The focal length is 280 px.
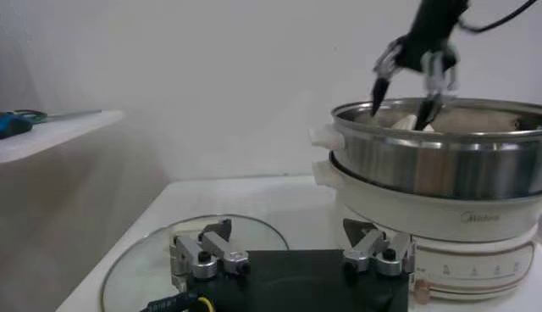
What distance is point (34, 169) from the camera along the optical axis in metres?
0.770

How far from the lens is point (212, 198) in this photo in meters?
0.664

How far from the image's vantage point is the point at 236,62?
0.679 metres

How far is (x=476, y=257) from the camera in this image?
0.316 metres

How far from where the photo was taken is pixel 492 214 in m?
0.297

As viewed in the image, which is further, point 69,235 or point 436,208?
point 69,235

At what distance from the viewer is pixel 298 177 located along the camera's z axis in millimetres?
754

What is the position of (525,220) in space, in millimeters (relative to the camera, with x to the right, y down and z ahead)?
(286, 70, 313)

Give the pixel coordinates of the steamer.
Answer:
[440,169]

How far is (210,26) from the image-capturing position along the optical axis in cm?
65.2

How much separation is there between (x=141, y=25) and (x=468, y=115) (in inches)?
28.13

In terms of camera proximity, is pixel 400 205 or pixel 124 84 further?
pixel 124 84

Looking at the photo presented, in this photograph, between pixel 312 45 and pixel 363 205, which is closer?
pixel 363 205

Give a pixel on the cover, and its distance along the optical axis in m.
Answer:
(162, 255), 0.466 m

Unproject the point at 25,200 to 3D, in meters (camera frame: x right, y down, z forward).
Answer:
(-0.720, 0.121, 0.799)

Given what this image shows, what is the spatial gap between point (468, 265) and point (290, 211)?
33.2 centimetres

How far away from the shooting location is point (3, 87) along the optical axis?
69.9cm

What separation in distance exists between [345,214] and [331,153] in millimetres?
93

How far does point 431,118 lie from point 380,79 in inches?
3.74
